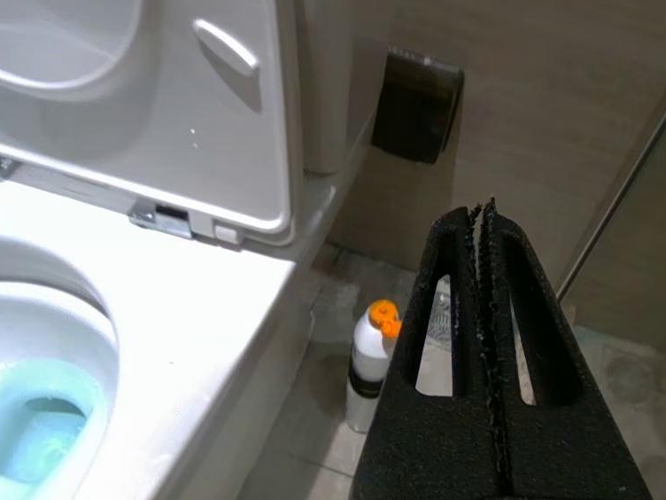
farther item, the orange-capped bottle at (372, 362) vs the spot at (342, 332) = The spot at (342, 332).
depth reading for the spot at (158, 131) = 42.9 cm.
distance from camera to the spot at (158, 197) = 47.0 cm.
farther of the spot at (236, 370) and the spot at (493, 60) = The spot at (493, 60).
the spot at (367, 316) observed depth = 65.5 cm.
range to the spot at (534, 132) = 67.6 cm.
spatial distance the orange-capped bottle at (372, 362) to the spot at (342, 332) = 25.3 cm.
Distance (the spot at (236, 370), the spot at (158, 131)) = 18.2 cm.
